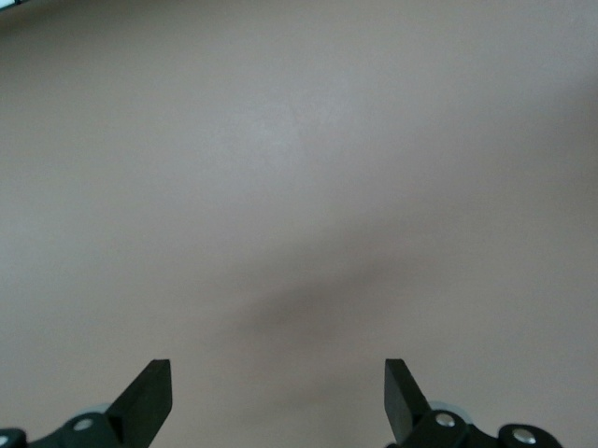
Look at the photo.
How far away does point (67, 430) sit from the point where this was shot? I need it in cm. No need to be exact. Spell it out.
Ten centimetres
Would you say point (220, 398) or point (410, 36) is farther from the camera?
Point (220, 398)
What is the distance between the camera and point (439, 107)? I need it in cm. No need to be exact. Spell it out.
Fifty-two centimetres
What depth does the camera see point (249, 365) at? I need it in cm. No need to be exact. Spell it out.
Fifty-seven centimetres
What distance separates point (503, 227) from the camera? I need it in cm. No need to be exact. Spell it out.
Fifty-four centimetres
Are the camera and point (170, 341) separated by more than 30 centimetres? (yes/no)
Yes
